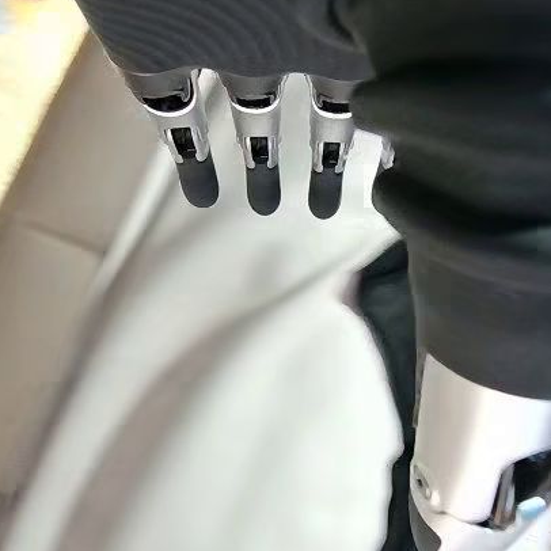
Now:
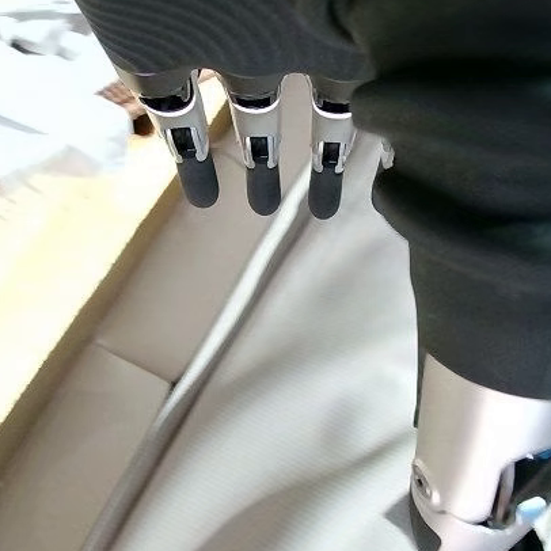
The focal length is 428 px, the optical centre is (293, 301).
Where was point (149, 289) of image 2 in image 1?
[65, 162]
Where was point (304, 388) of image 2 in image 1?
[232, 242]
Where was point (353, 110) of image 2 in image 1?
on the gripper
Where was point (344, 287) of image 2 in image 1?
hidden
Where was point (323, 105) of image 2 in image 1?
on the gripper
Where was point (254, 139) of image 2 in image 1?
on the gripper
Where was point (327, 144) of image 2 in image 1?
on the gripper
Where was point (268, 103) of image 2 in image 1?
on the gripper
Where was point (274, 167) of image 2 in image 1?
on the gripper
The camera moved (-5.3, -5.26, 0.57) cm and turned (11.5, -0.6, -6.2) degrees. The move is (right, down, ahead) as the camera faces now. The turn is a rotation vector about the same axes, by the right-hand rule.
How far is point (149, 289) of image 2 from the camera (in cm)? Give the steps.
In image 1: (65, 162)
Lens distortion: small
With the camera's turn undone = (65, 162) rotated by (-11.5, 0.6, 6.2) degrees = (92, 231)
Disparity in y = 231 − 289 = -58 px
Pixels from centre = 231 − 301 = -70 px
Depth = (focal length × move down − pixels from centre × move ahead) ÷ disparity = (428 × (-5.26) − (-70) × 0.57) ÷ (-58) = (-2251.28 − (-39.9)) ÷ (-58) = -2211.38 ÷ (-58) = 38.1 cm
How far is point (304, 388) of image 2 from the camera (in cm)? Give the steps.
In image 1: (232, 242)
Lens distortion: small
With the camera's turn undone = (232, 242) rotated by (-11.5, 0.6, 6.2) degrees = (239, 322)
Disparity in y = 322 − 388 = -66 px
Pixels from centre = 322 − 301 = 21 px
Depth = (focal length × move down − pixels from centre × move ahead) ÷ disparity = (428 × (-5.26) − 21 × 0.57) ÷ (-66) = (-2251.28 − 11.97) ÷ (-66) = -2263.25 ÷ (-66) = 34.3 cm
